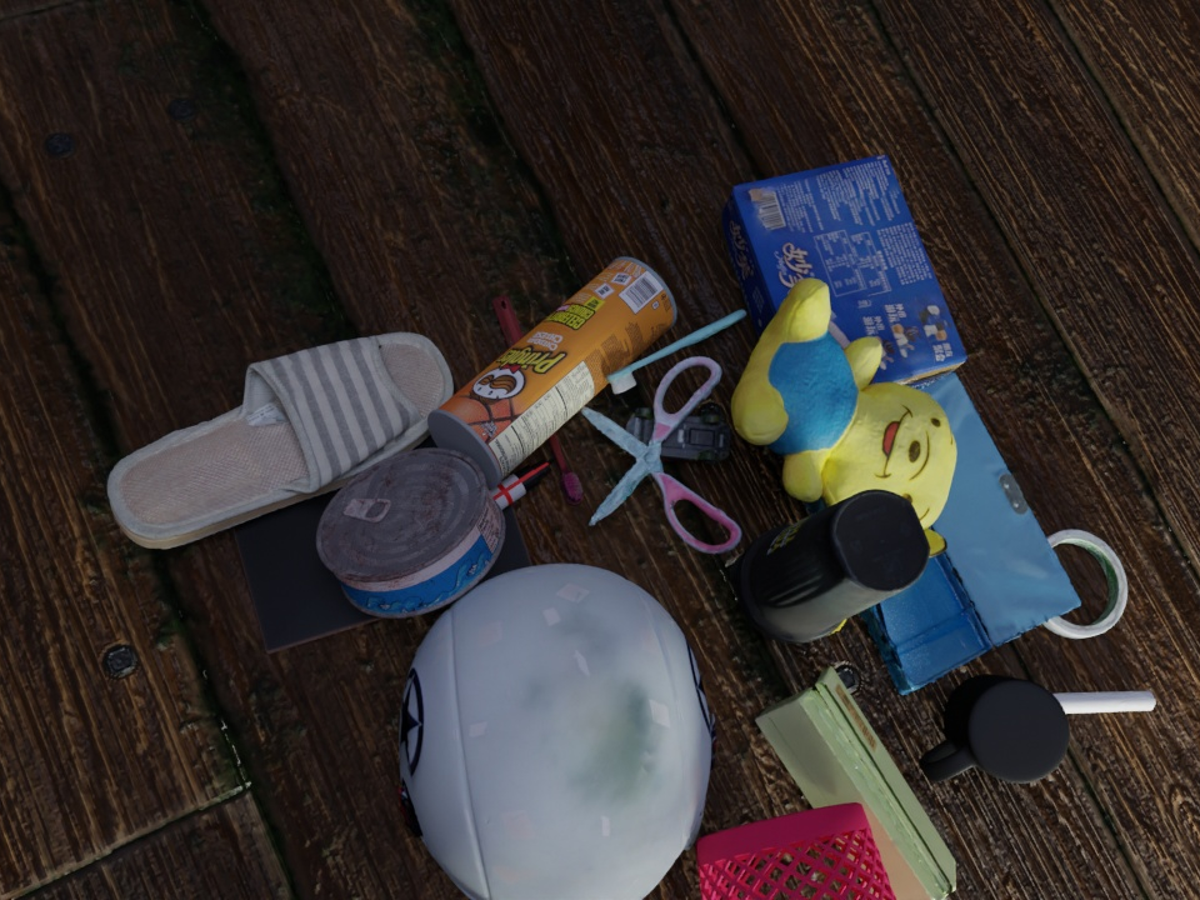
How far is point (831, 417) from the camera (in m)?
0.867
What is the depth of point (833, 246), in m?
0.978
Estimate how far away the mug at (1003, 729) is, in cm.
91.2
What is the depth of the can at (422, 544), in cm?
84.5
